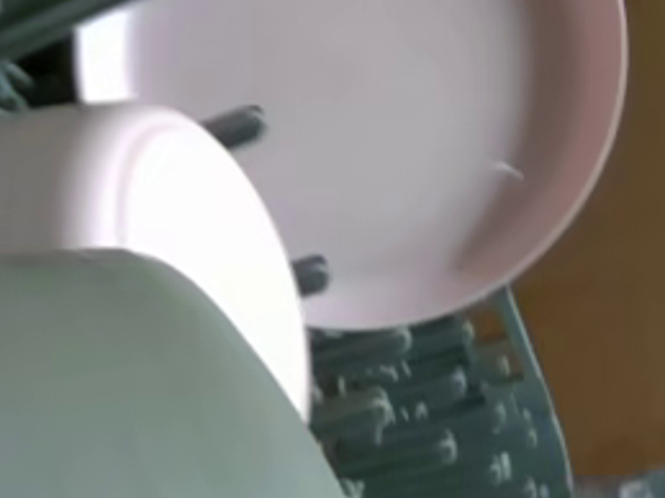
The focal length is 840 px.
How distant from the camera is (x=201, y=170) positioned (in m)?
0.207

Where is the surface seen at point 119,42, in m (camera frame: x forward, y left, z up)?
(0.271, 0.068, 0.066)

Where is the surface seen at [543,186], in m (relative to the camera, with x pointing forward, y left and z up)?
(0.308, -0.079, 0.023)

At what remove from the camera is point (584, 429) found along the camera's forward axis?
803mm

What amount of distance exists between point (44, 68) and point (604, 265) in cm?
58.3

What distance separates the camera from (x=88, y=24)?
0.851 feet

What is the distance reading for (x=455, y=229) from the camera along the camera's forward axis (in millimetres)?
320

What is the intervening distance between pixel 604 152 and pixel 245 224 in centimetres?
14.2

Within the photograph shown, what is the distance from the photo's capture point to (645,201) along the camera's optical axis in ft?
2.354

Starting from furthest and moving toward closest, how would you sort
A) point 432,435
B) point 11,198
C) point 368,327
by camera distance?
1. point 432,435
2. point 368,327
3. point 11,198

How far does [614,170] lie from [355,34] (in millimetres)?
480

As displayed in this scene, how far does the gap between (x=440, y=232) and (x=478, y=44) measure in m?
0.072

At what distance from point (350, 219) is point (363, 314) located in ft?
0.115

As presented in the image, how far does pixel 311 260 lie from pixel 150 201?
9.4 centimetres

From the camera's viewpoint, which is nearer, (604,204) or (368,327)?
(368,327)

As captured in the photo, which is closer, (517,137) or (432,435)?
(517,137)

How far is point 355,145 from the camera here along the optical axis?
305 millimetres

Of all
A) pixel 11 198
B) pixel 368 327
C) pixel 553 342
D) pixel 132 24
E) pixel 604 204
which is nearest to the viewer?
pixel 11 198

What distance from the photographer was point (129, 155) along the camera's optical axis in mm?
179

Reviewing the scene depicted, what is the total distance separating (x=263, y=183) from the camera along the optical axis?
29.1 centimetres

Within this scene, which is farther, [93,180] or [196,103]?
[196,103]

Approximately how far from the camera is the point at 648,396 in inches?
30.56

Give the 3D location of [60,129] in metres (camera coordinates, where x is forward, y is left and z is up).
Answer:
(0.174, 0.055, 0.024)
